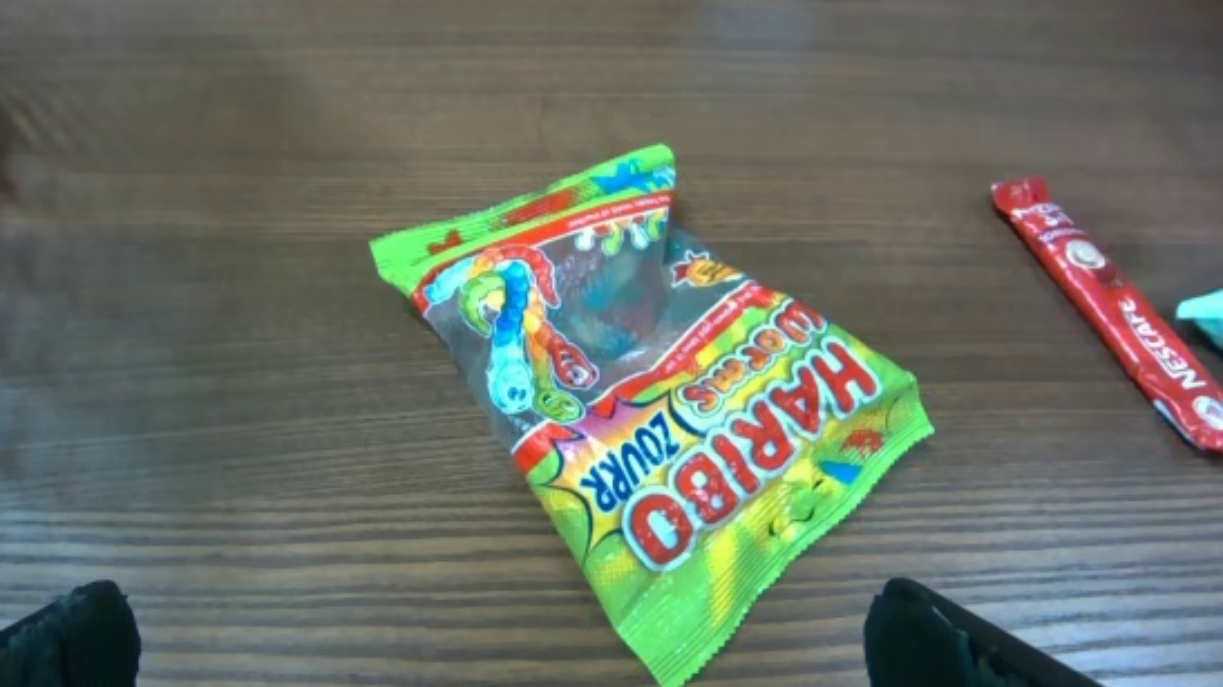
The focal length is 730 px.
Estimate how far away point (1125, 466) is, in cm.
28.3
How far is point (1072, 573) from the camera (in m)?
0.255
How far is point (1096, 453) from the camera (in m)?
0.285
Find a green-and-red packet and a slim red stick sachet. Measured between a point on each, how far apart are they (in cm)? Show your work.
Green-and-red packet: pixel (703, 419), depth ≈ 24.1 cm
Slim red stick sachet: pixel (1161, 363), depth ≈ 30.5 cm
Difference across the image ≈ 21.3 cm
Depth difference = 30.5 − 24.1 = 6.4 cm
Straight-line distance = √(difference across the image² + depth difference²) = √(21.3² + 6.4²) = 22.2 cm
